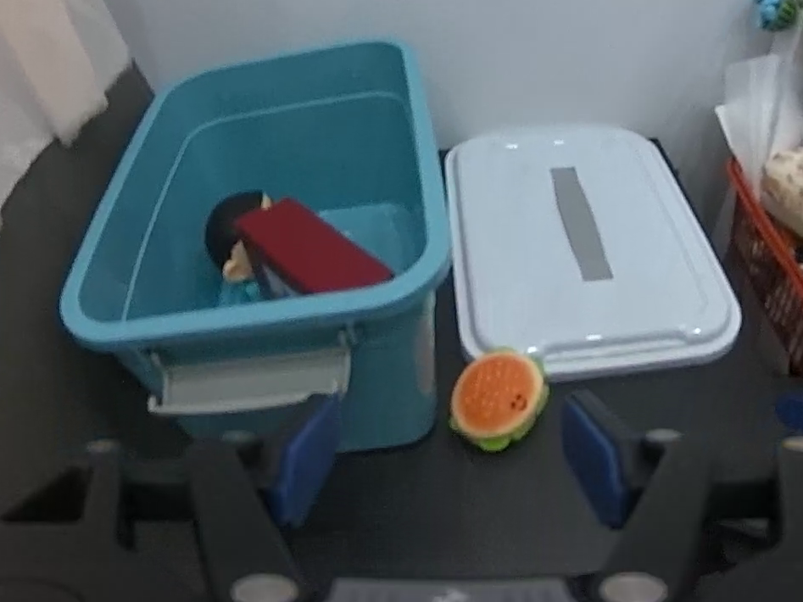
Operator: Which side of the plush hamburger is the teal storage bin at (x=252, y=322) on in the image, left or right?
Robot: left
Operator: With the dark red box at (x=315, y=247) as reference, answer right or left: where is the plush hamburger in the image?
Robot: right
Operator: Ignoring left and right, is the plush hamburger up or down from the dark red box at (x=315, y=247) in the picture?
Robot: down
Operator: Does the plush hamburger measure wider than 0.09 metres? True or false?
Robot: false
